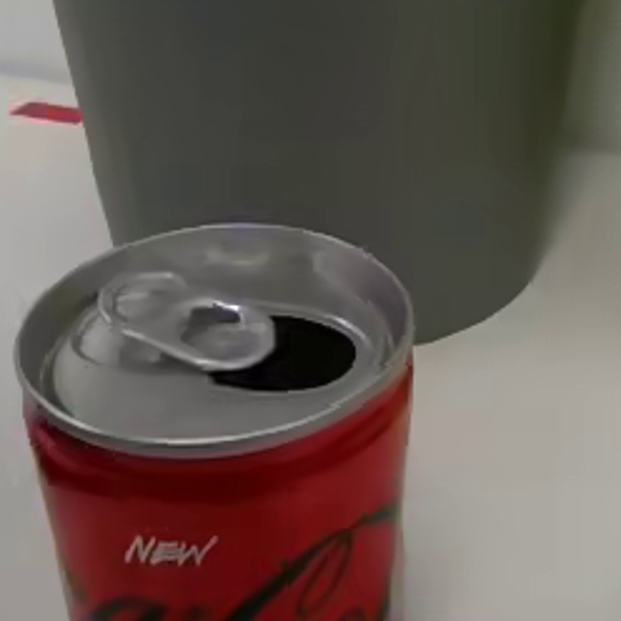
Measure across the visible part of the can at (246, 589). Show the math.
Actual span ≈ 4.5 cm
Opposite edges: (66, 589), (399, 589)
Apparent span = 399 - 66 = 333 px
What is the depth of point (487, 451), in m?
0.257
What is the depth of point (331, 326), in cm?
13.2
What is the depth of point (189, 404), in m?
0.117
